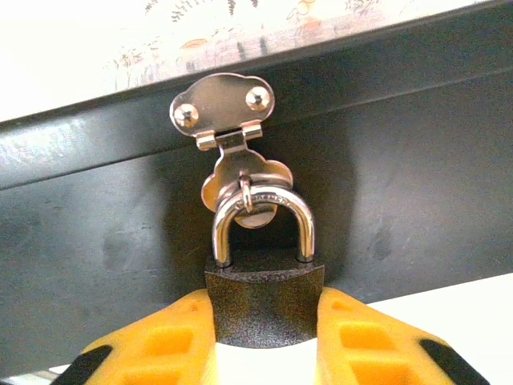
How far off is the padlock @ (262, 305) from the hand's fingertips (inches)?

0.8 in

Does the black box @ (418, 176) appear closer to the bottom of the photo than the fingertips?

No

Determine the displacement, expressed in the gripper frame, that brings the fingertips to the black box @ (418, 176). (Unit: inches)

Right: 1.5 in, up: 1.6 in, forward: 0.1 in

